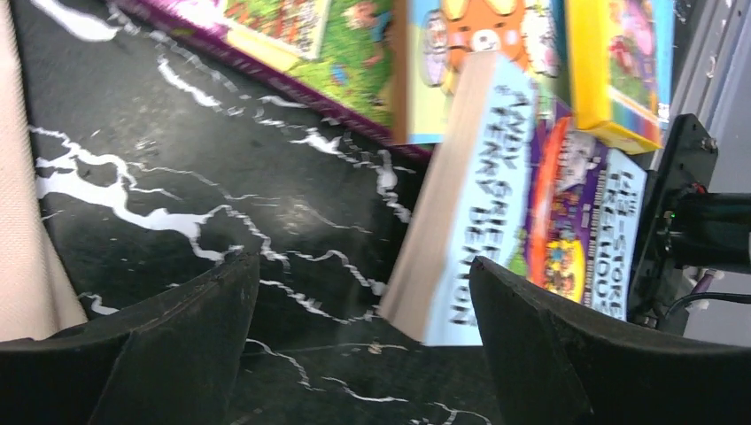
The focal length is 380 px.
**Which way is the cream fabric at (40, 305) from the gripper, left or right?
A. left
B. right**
A

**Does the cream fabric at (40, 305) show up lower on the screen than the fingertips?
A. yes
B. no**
A

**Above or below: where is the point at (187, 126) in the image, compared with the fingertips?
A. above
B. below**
A

